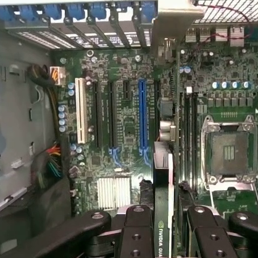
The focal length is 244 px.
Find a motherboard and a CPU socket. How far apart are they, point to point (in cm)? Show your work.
Motherboard: pixel (123, 119), depth ≈ 32.9 cm
CPU socket: pixel (231, 153), depth ≈ 33.0 cm
Gap in the image plane ≈ 15.4 cm
Depth gap = 33.0 − 32.9 = 0.1 cm
Straight-line distance = √(gap in the image plane² + depth gap²) = √(15.4² + 0.1²) = 15.4 cm
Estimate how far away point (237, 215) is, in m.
0.10
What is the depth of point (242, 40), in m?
0.29
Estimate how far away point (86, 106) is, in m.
0.33
